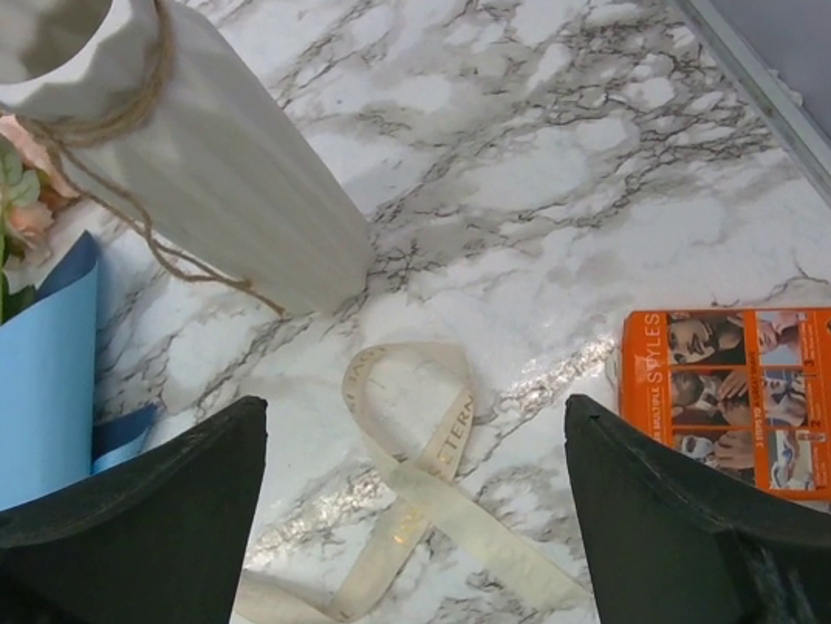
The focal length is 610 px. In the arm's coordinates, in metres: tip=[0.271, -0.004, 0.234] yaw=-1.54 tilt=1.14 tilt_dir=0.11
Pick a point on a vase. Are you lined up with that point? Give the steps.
Vase: at (47, 36)
Where the gripper would land if lowered straight down: (498, 457)
Error right in the picture ≈ -0.130 m
Error up in the picture ≈ 0.134 m
Picture right, in the arm's axes = (cos(yaw), sin(yaw)) = (cos(-1.54), sin(-1.54)) = (0.031, -1.000)
Picture up, in the arm's axes = (-sin(yaw), cos(yaw)) = (1.000, 0.031)
Move = error right × picture right + error up × picture up = -0.130 × (0.031, -1.000) + 0.134 × (1.000, 0.031) = (0.130, 0.134) m
Goal = tip + move = (0.271, -0.004) + (0.130, 0.134) = (0.401, 0.130) m
Distance to move = √(0.130² + 0.134²) = 0.187 m
Lined up (within 0.02 m)? 0.187 ≥ 0.02, so no
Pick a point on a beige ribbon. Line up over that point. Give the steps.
Beige ribbon: at (427, 500)
Where the gripper would land if lowered straight down: (498, 457)
Error right in the picture ≈ -0.043 m
Error up in the picture ≈ -0.025 m
Picture right, in the arm's axes = (cos(yaw), sin(yaw)) = (cos(-1.54), sin(-1.54)) = (0.031, -1.000)
Picture up, in the arm's axes = (-sin(yaw), cos(yaw)) = (1.000, 0.031)
Move = error right × picture right + error up × picture up = -0.043 × (0.031, -1.000) + (-0.025) × (1.000, 0.031) = (-0.026, 0.042) m
Goal = tip + move = (0.271, -0.004) + (-0.026, 0.042) = (0.245, 0.038) m
Distance to move = √((-0.026)² + 0.042²) = 0.049 m
Lined up before moving (within 0.02 m)? 0.049 ≥ 0.02, so no
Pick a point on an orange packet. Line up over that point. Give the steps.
Orange packet: at (802, 403)
Where the gripper would land if lowered straight down: (498, 457)
Error right in the picture ≈ 0.162 m
Error up in the picture ≈ 0.021 m
Picture right, in the arm's axes = (cos(yaw), sin(yaw)) = (cos(-1.54), sin(-1.54)) = (0.031, -1.000)
Picture up, in the arm's axes = (-sin(yaw), cos(yaw)) = (1.000, 0.031)
Move = error right × picture right + error up × picture up = 0.162 × (0.031, -1.000) + 0.021 × (1.000, 0.031) = (0.026, -0.161) m
Goal = tip + move = (0.271, -0.004) + (0.026, -0.161) = (0.297, -0.165) m
Distance to move = √(0.026² + (-0.161)²) = 0.163 m
Lined up before moving (within 0.02 m)? 0.163 ≥ 0.02, so no
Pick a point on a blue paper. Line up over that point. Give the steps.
Blue paper: at (16, 384)
Where the gripper would land if lowered straight down: (498, 457)
Error right in the picture ≈ -0.271 m
Error up in the picture ≈ 0.042 m
Picture right, in the arm's axes = (cos(yaw), sin(yaw)) = (cos(-1.54), sin(-1.54)) = (0.031, -1.000)
Picture up, in the arm's axes = (-sin(yaw), cos(yaw)) = (1.000, 0.031)
Move = error right × picture right + error up × picture up = -0.271 × (0.031, -1.000) + 0.042 × (1.000, 0.031) = (0.034, 0.272) m
Goal = tip + move = (0.271, -0.004) + (0.034, 0.272) = (0.305, 0.268) m
Distance to move = √(0.034² + 0.272²) = 0.274 m
Lined up before moving (within 0.02 m)? 0.274 ≥ 0.02, so no
